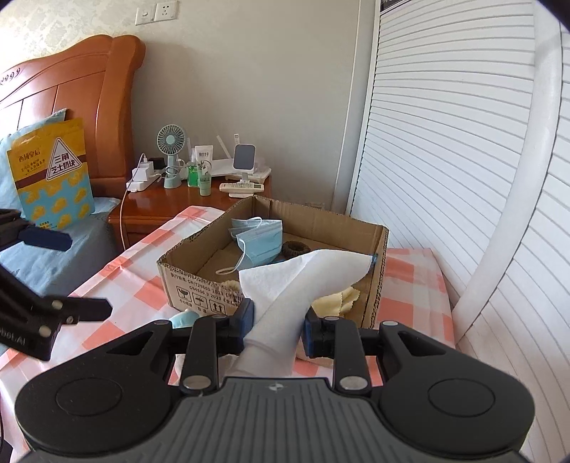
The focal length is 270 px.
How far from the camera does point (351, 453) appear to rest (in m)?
0.039

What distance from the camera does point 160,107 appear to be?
856 mm

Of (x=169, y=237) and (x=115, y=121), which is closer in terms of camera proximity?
(x=169, y=237)

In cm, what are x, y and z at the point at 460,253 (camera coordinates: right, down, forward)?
(33.4, 1.8, 40.4)

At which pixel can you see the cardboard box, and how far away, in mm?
[200,281], 274 mm

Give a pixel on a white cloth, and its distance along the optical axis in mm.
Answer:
(303, 281), 151 mm

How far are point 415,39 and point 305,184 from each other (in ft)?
2.338

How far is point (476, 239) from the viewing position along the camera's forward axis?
361 mm

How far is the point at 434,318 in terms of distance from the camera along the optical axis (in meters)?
0.338

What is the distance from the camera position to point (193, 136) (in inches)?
36.90

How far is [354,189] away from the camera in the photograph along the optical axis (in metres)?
1.000

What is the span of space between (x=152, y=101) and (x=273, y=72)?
1.554 feet

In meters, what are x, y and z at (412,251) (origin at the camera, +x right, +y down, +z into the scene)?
(0.281, 0.017, 0.509)

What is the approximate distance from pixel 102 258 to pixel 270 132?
730 mm

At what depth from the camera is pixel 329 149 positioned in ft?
3.237

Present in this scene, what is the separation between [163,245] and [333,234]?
307 mm

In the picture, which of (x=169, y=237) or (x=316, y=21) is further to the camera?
(x=316, y=21)

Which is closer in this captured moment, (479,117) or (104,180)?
(479,117)

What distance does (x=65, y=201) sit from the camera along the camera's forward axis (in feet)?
1.916
